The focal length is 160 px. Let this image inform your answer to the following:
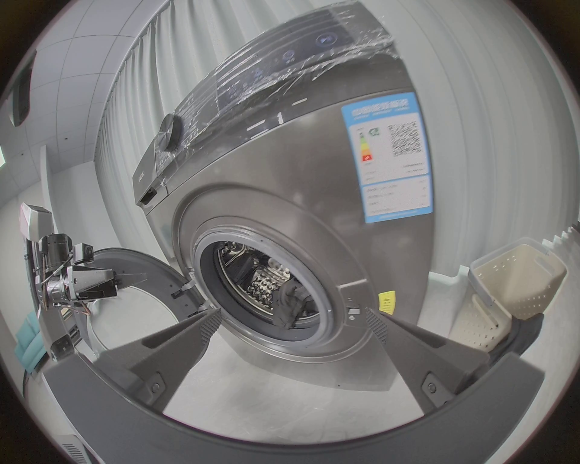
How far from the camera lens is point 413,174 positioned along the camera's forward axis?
111mm

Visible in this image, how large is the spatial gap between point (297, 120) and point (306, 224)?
10.8cm

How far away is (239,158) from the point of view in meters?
0.165

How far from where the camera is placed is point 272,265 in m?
0.681

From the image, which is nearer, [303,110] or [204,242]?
[303,110]

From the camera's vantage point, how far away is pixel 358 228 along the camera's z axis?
6.01 inches

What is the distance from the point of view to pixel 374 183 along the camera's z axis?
0.128 m

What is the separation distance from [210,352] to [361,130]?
1.045 m

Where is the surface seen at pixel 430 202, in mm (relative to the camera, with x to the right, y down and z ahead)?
(128, -27, 114)

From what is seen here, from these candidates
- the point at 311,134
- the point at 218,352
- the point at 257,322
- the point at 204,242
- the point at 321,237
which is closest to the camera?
the point at 311,134

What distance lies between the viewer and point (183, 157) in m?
0.189

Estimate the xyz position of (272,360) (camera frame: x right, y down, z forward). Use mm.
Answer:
(-60, 420, 418)

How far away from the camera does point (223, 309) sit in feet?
1.240

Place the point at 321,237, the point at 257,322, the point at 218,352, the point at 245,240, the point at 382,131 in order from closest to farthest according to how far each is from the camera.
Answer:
the point at 382,131, the point at 321,237, the point at 245,240, the point at 257,322, the point at 218,352

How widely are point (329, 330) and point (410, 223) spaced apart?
0.224 m

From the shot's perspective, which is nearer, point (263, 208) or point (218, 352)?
point (263, 208)

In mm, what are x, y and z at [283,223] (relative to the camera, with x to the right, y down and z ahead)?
(-9, -9, 193)

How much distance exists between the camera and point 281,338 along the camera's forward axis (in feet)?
1.157

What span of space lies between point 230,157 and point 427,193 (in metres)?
0.210

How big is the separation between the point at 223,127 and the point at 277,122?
68mm

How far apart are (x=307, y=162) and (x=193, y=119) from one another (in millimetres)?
167

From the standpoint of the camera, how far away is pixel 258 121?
0.137 m

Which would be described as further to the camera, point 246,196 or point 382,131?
point 246,196
